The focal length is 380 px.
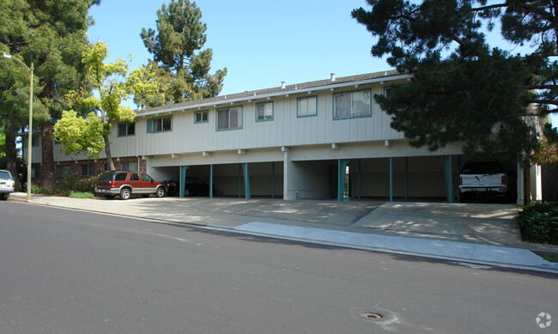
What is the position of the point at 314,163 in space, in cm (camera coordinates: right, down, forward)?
(222, -21, 2383)

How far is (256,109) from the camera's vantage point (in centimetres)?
2184

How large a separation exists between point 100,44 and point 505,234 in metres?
23.9

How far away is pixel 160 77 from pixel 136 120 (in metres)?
14.7

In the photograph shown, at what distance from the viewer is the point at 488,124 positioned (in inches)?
420

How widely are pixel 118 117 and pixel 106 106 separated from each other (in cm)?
102

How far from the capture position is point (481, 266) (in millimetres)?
7820

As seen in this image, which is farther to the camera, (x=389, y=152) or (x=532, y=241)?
(x=389, y=152)

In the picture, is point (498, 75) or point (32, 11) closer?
point (498, 75)

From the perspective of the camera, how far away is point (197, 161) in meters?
24.8

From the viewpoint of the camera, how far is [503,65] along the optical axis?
10.1 metres

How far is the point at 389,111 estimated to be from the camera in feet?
42.0

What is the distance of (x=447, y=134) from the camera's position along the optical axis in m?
11.9

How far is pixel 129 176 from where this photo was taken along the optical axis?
76.7 feet

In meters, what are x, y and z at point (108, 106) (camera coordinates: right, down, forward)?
(-10.91, -3.85, 24.45)

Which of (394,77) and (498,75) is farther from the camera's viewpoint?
(394,77)

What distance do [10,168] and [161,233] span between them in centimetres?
2649

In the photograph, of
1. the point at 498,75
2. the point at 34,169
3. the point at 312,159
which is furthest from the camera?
the point at 34,169

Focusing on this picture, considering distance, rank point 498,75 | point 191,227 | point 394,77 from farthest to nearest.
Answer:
point 394,77, point 191,227, point 498,75

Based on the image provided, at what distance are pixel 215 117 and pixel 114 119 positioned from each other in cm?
848

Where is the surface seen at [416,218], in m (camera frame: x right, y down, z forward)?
(5.02, 1.88, 13.91)

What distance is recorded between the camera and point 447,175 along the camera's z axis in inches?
687

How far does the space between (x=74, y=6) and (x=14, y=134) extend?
36.1 ft
